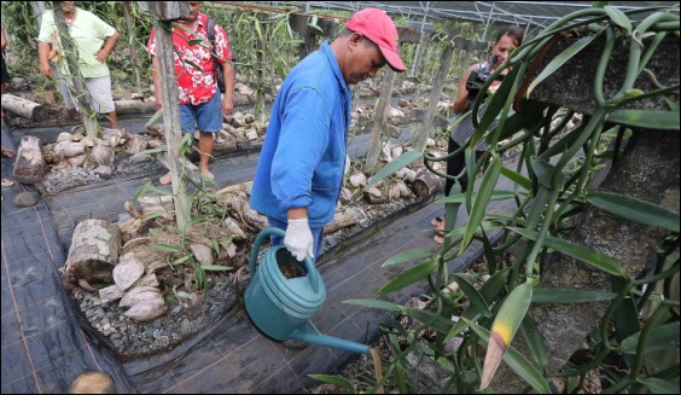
Say which is nearer to the lens: the red baseball cap at (379, 34) or the wooden post at (385, 104).
(A) the wooden post (B) the red baseball cap
(B) the red baseball cap
Tell me the distance from the viewpoint to the white glove at (300, 239).
(A) 0.66 metres (B) 1.42 metres (C) 0.31 metres
(B) 1.42 metres
depth of the man in blue shirt at (318, 132)
(A) 0.97 metres (B) 1.37 metres (C) 0.69 metres
(B) 1.37 metres
Straight-line distance, the white glove at (300, 239) to the green watering can at (287, 297)?
(A) 0.11 metres (B) 0.35 metres (C) 0.06 metres (D) 0.19 metres
(D) 0.19 metres
What distance separates the green watering can at (287, 297) from the camera?
(A) 1.35 metres (B) 0.62 metres (C) 0.29 metres
(A) 1.35 metres
Pixel (624, 236) is how far from the camera?
(A) 0.58 metres (B) 0.89 metres (C) 1.38 metres (D) 0.37 metres
(B) 0.89 metres
